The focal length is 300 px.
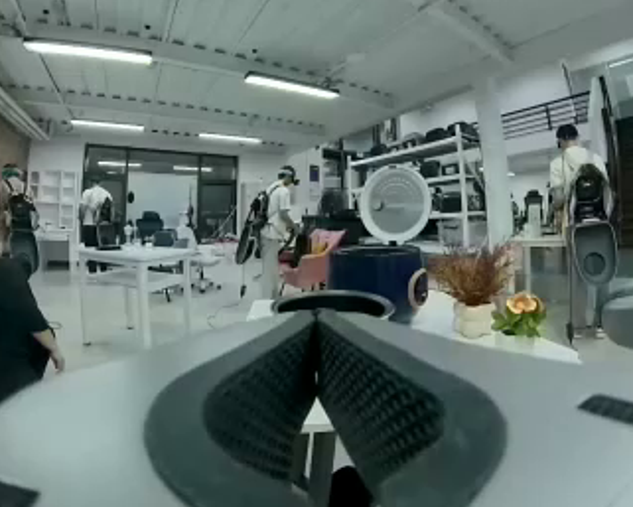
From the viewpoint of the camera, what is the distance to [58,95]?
2.97 meters

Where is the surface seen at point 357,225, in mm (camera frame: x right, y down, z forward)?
(564, -364, 4045)

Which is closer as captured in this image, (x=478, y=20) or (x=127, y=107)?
(x=478, y=20)

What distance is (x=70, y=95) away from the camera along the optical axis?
311.9 cm

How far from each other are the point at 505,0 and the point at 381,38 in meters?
1.25

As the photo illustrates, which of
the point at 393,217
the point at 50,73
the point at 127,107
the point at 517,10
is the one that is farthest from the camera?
the point at 127,107

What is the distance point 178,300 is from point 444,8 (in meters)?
4.08

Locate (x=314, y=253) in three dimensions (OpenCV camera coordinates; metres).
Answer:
(-0.023, 0.004, 3.553)

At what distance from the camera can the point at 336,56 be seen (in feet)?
9.21

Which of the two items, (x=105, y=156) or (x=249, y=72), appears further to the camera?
(x=105, y=156)

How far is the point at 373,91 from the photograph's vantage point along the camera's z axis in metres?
3.78

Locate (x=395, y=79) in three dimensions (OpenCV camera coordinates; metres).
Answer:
(1.092, -2.261, 3.425)

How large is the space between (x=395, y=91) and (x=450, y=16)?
203.8cm

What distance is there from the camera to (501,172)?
3.02 metres

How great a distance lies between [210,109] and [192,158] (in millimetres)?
862

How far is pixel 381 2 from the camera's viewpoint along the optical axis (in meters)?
1.88

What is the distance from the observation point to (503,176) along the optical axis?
3.02 m

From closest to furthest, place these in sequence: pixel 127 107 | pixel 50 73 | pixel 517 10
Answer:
1. pixel 517 10
2. pixel 50 73
3. pixel 127 107

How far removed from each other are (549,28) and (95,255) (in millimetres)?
4619

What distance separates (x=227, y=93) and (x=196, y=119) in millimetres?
768

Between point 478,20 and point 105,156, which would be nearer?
point 478,20

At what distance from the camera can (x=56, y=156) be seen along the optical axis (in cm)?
398.4

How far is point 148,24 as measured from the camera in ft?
6.48
